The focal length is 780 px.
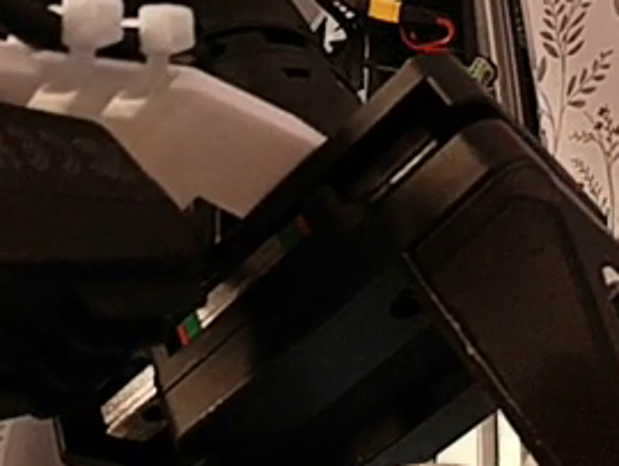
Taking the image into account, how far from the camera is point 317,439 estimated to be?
13.2cm

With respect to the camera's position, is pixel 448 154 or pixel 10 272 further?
pixel 448 154

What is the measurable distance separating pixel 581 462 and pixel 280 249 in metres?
0.054

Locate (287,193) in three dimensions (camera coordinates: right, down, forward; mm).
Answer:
(-3, -6, 122)

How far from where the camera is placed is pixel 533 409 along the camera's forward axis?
9.3cm

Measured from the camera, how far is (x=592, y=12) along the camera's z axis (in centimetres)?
33.8

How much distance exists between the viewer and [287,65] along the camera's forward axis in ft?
0.515

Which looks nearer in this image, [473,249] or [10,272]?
[10,272]

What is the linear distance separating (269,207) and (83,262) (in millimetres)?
49

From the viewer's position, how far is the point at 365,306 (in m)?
0.109

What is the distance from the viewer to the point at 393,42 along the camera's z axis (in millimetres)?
407

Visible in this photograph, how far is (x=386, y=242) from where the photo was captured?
0.348 feet

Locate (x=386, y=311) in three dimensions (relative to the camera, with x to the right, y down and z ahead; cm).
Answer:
(1.1, 1.1, 11.1)

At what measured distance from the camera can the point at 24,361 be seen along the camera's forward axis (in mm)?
91

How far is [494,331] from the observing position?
9.6 cm

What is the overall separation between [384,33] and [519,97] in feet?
0.313

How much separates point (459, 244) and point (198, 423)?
0.160 feet

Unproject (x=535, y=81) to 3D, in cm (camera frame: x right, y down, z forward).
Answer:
(10.5, -6.9, 34.8)

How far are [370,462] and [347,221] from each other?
0.054 metres

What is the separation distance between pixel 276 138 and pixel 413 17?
24.7cm
